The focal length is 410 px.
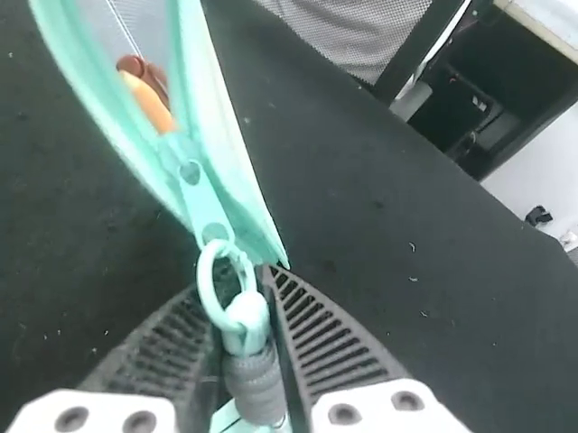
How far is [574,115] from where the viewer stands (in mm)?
1500

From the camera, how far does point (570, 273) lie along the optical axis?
426mm

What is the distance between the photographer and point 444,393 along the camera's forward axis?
0.920 ft

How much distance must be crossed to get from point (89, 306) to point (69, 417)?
0.560ft

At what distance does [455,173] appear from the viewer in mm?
457

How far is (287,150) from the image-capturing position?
374 millimetres

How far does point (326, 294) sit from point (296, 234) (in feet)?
0.172

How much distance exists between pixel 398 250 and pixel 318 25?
0.488 m

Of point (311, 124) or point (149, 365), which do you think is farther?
point (311, 124)

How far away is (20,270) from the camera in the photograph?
0.738 ft

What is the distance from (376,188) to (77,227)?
0.256 metres

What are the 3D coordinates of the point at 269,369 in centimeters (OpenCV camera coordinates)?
(-0.4, 4.7, 12.1)

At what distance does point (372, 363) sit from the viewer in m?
0.091

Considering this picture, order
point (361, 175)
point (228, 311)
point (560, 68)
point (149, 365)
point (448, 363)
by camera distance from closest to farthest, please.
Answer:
point (149, 365)
point (228, 311)
point (448, 363)
point (361, 175)
point (560, 68)

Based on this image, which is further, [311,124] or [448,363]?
[311,124]

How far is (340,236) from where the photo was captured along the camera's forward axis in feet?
1.093

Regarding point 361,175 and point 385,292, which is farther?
point 361,175

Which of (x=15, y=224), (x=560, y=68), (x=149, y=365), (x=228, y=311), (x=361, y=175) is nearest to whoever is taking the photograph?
(x=149, y=365)

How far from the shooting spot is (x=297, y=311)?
0.113 meters

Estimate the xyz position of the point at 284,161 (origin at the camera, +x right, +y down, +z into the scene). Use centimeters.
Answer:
(0.0, -4.5, 36.3)

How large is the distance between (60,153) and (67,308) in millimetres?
113

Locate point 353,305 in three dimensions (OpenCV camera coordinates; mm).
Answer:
(50, 68, 296)

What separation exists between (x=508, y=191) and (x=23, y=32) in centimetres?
183.8
